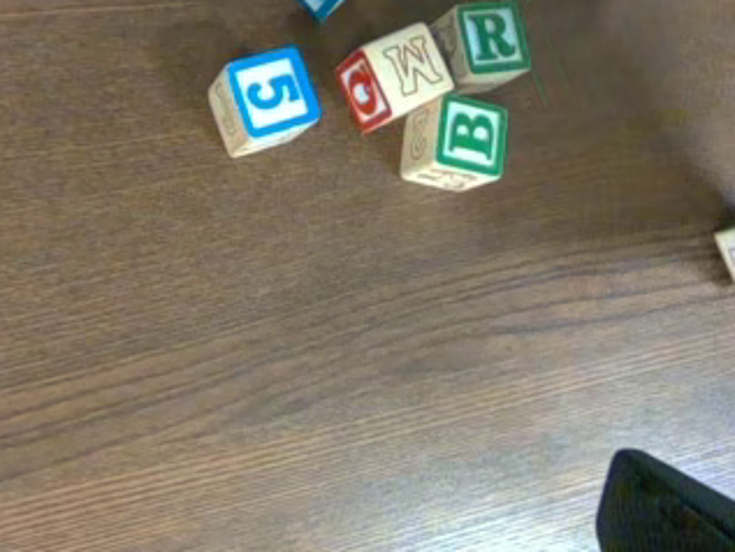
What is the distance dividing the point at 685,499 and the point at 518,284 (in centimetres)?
26.2

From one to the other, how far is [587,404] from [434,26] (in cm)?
18.0

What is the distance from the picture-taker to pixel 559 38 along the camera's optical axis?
37.0 centimetres

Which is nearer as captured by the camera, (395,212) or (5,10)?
(5,10)

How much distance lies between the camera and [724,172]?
40.3 cm

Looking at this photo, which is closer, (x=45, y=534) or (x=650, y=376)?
(x=45, y=534)

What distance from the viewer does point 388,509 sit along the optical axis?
31.5cm

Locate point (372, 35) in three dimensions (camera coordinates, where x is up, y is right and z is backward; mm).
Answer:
(105, 1, -329)

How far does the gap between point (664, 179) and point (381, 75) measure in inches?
6.59

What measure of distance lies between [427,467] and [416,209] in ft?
0.352

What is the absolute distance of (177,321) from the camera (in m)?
0.284

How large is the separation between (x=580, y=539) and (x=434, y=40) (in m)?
0.225

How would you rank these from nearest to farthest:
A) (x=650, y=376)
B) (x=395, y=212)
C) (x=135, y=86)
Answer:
(x=135, y=86)
(x=395, y=212)
(x=650, y=376)

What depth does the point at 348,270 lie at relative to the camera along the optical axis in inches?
12.44

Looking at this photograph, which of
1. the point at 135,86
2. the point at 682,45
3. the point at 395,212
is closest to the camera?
the point at 135,86

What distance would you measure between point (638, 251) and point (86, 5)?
0.271 metres

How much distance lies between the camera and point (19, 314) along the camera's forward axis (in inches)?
10.24

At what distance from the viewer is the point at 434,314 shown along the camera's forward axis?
331 millimetres

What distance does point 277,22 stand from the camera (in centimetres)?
31.1

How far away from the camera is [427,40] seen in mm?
303

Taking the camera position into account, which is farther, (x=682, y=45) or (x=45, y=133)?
(x=682, y=45)

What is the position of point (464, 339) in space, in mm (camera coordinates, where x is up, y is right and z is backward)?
(-27, 40, -336)

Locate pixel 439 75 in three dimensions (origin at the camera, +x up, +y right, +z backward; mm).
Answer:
(80, 28, -304)
